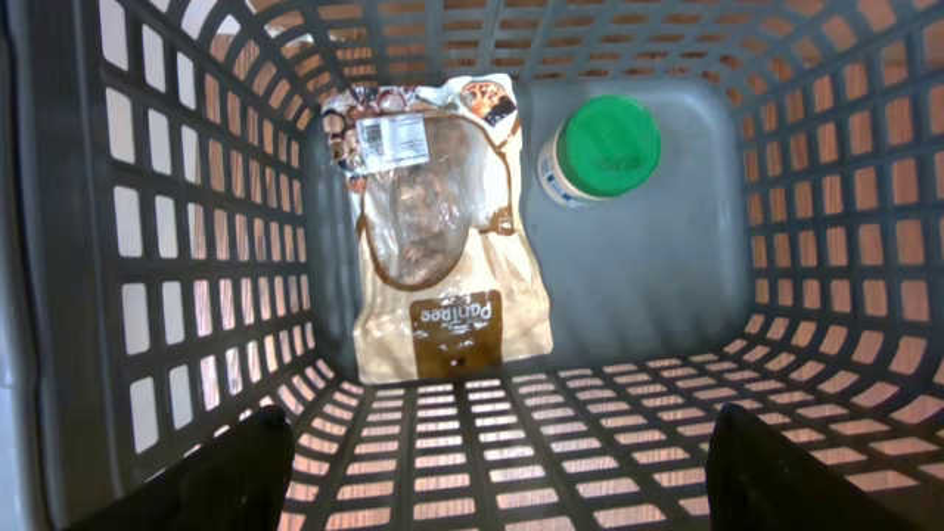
Input: Estimate the offset from the camera to the green-lidded jar in cm, expressed along x right, y down, z forward.
Output: [8.2, -7.0, 31.4]
